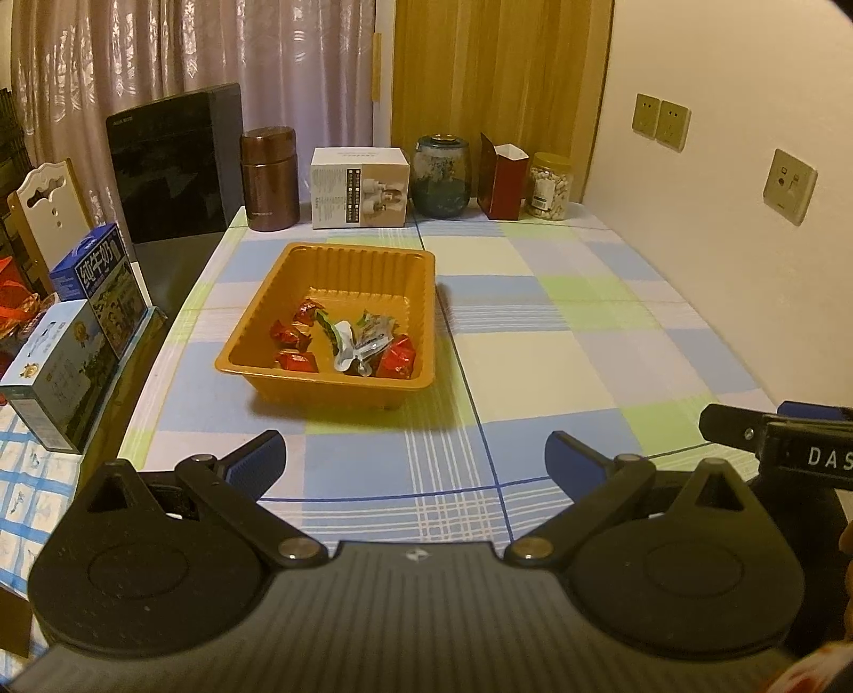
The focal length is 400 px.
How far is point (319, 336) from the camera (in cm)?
50.0
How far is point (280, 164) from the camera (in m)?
0.67
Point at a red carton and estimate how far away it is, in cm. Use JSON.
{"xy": [501, 164], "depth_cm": 73.1}
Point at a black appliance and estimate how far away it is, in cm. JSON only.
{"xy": [176, 147], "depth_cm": 76.3}
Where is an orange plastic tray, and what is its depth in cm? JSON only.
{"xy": [353, 280], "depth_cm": 57.1}
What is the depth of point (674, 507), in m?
0.06
